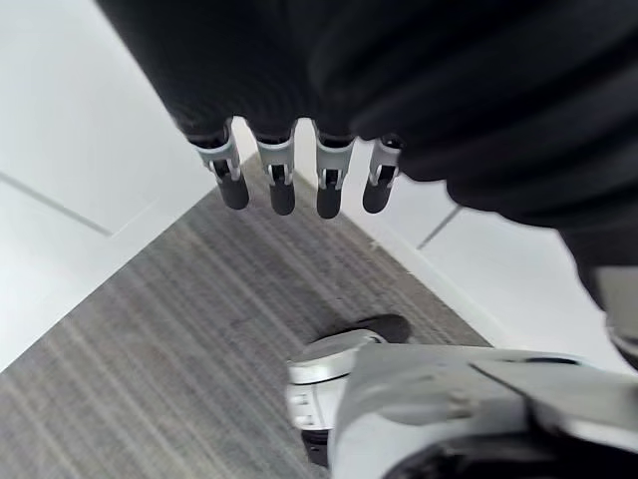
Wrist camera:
[request] Which has more distance from the camera: the surface at (337, 431) or the surface at (112, 138)?
[reply] the surface at (112, 138)
[request] please estimate depth for the surface at (617, 250)
[reply] 89 millimetres
[request] Where along the depth axis is the surface at (128, 429), counting from the camera?
[reply] 565 millimetres
[request] What's the camera's distance to the surface at (177, 367)?
[reply] 589 millimetres
[request] From the camera, how far is the surface at (311, 465)?
[reply] 552 millimetres
[request] Tell me if the surface at (156, 370) is beyond 260 millimetres from the camera.
[reply] yes
[request] Length of the straight line joining the surface at (311, 465) and the surface at (156, 370)?
[reply] 346 millimetres
